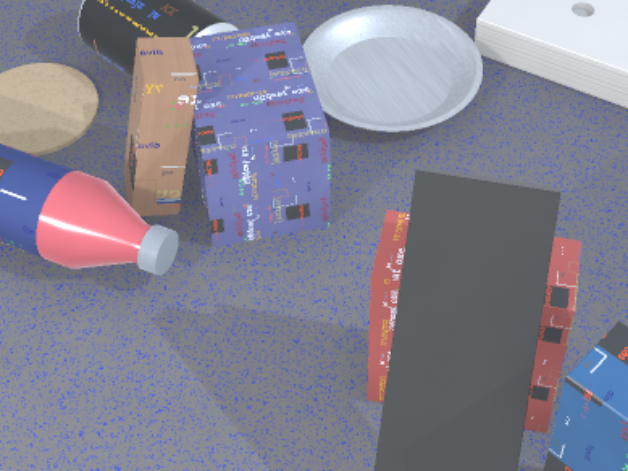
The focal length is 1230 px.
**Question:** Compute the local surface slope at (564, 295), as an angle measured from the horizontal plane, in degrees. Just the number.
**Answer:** 0

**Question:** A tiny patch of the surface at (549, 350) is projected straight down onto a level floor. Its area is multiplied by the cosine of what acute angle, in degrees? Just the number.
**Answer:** 90

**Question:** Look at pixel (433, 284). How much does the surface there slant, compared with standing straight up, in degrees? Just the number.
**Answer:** 38

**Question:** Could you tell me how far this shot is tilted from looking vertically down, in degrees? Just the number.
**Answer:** 39

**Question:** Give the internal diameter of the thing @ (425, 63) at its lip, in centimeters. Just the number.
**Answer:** 13

